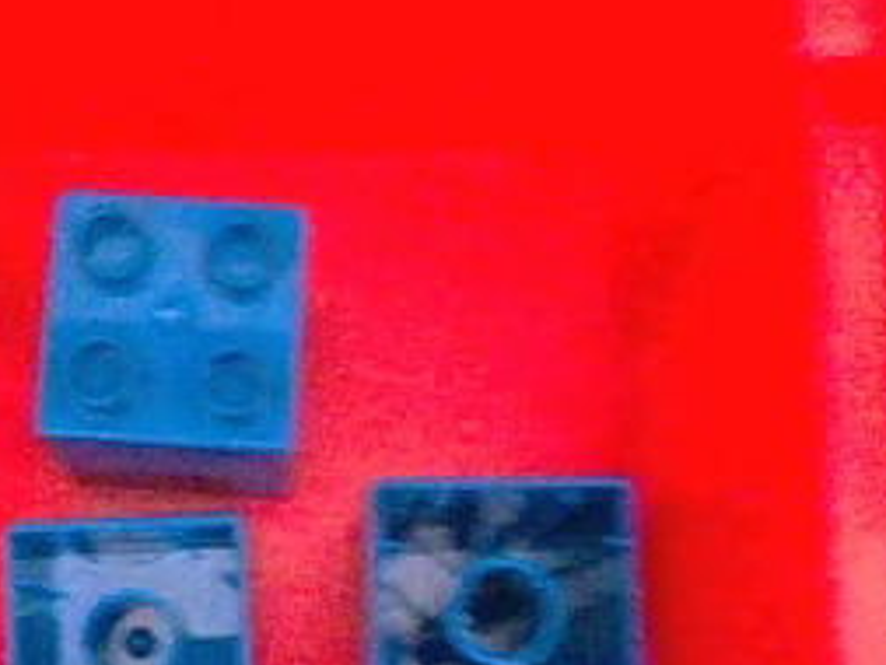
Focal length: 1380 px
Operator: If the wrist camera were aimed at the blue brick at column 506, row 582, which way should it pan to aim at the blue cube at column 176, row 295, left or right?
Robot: left
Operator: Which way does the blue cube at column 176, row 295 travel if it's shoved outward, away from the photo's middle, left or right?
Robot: left
